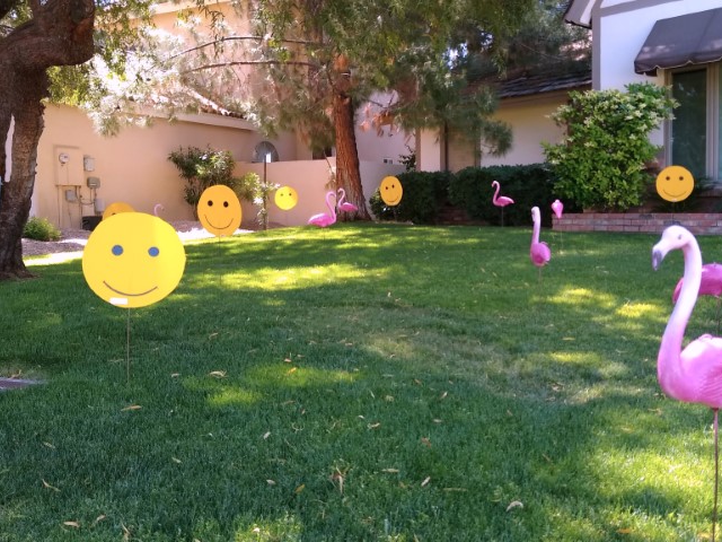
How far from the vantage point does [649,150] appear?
1179 centimetres

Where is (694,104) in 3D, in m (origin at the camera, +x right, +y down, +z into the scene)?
(5.79, -2.89, 12.37)

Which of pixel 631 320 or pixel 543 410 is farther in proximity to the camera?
pixel 631 320

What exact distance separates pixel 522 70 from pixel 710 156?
6.67 metres

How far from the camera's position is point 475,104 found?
14011mm

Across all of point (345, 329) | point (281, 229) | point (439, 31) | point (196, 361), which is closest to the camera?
point (196, 361)

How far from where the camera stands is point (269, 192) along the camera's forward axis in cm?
1907

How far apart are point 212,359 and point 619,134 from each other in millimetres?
9254

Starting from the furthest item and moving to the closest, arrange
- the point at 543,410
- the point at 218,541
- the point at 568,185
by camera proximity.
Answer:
the point at 568,185, the point at 543,410, the point at 218,541

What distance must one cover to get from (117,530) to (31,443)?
3.46 feet

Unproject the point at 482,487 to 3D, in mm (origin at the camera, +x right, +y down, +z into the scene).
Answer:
(466, 830, 2767)

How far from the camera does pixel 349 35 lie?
825cm

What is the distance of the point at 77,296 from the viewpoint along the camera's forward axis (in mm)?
6959

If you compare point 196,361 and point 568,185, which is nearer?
point 196,361

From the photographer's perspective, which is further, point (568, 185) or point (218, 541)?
point (568, 185)

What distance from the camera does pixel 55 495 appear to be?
2.80 m

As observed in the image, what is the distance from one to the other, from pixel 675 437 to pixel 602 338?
1.91 meters

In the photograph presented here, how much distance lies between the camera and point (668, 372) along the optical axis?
218 centimetres

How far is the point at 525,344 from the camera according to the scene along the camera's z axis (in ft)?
16.2

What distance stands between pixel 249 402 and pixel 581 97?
10124 mm

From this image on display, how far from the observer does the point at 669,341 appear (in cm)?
216

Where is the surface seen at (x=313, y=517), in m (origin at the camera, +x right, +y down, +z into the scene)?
(-0.17, 0.87, 2.57)

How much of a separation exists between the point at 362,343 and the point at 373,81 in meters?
7.43
